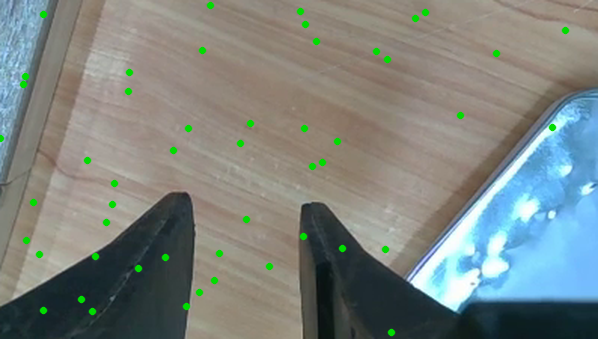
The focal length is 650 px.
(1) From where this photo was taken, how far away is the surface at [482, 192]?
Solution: It's 9.6 inches away.
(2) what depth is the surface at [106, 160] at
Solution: Looks like 9.8 inches.
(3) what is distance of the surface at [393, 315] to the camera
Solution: 3.1 inches, roughly.
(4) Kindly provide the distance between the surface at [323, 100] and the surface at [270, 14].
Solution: Around 1.4 inches.
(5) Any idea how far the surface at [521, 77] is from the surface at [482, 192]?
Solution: Straight line: 1.7 inches.
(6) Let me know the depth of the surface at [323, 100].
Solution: Approximately 9.4 inches.
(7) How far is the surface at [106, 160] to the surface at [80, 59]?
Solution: 1.6 inches or so.
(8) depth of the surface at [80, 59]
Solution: Looks like 9.3 inches.
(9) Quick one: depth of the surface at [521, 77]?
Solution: 9.2 inches.
